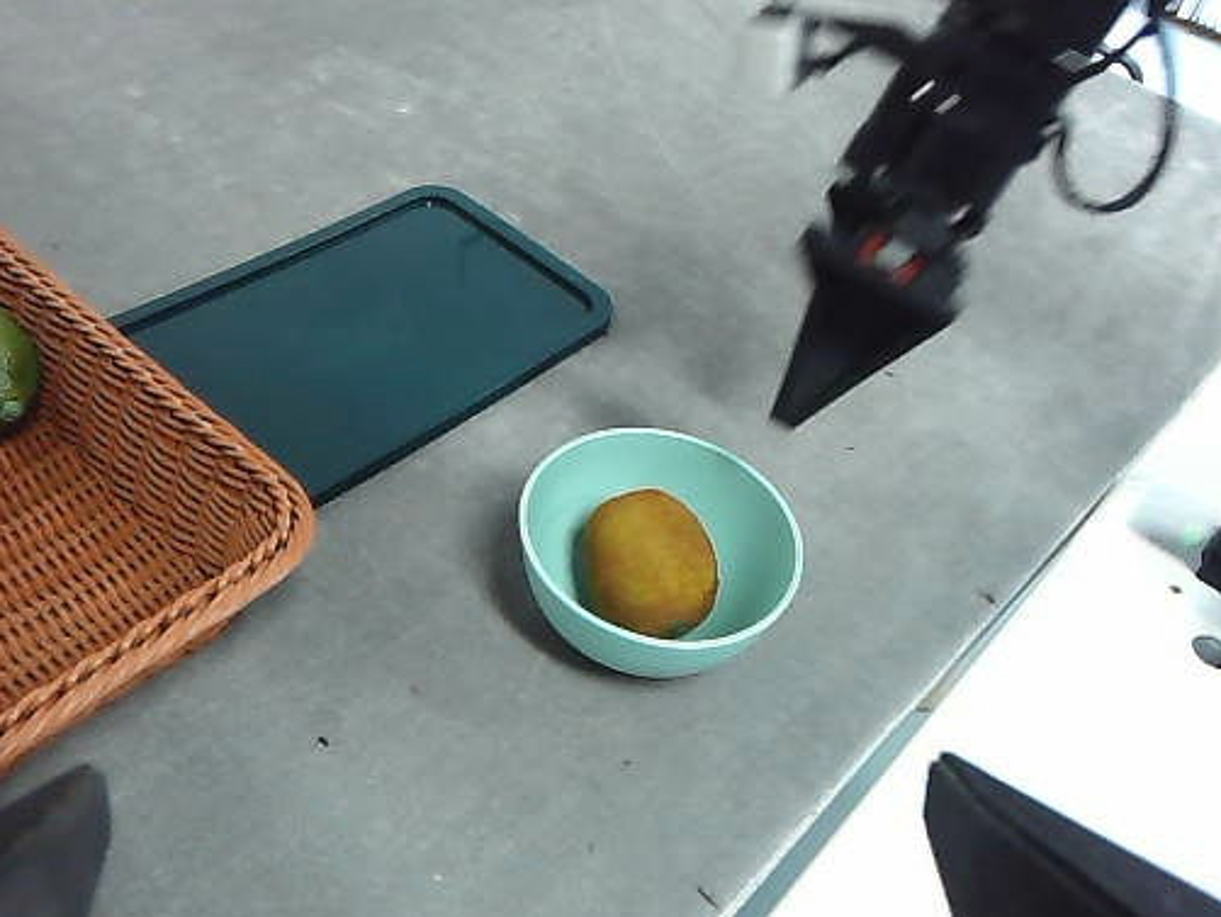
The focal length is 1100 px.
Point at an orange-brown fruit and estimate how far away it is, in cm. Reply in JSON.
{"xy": [650, 560], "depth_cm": 46.6}
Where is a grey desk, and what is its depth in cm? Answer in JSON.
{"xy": [458, 862], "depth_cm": 41.1}
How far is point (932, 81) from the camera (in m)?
0.439
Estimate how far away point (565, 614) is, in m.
0.453
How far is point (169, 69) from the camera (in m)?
0.760
